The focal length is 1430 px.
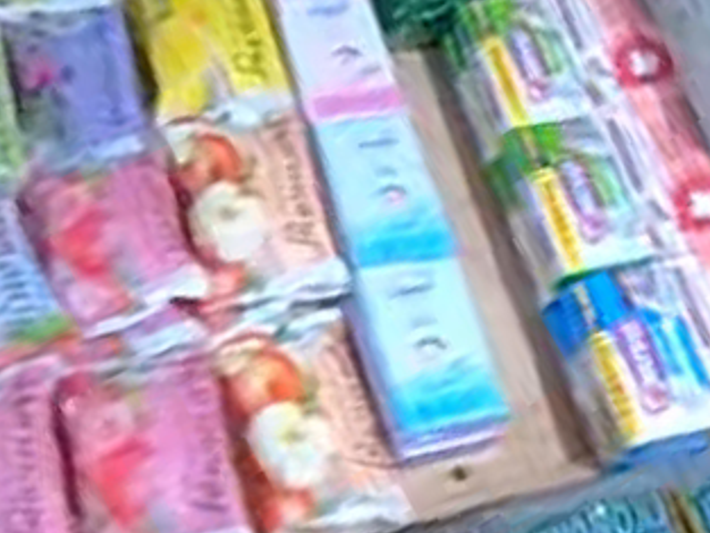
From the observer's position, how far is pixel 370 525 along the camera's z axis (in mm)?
638

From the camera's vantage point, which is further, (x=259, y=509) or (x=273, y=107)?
(x=273, y=107)

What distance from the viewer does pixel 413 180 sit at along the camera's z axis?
2.251 feet

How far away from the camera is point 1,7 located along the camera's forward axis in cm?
73.6

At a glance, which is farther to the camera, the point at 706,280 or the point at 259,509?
the point at 706,280

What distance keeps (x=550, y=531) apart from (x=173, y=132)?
72.9 cm

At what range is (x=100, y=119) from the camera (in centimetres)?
70.0

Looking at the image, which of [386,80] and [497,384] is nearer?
[497,384]

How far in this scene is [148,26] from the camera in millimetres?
711

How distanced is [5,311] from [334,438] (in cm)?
15.4

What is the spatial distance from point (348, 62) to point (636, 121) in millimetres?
151

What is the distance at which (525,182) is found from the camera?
0.685 metres

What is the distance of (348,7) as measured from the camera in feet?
2.420

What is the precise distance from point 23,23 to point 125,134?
9.4 cm

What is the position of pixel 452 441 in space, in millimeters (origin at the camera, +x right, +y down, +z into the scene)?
(43, 77, 638)

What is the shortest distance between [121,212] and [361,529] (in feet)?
0.585

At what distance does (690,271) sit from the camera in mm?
683

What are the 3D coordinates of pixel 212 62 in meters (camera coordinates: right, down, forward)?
(-0.070, -0.100, 0.699)

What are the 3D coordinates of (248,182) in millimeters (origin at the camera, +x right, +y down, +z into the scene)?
(-49, -39, 661)

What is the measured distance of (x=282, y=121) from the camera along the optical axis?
27.27 inches

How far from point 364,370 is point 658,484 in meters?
0.715
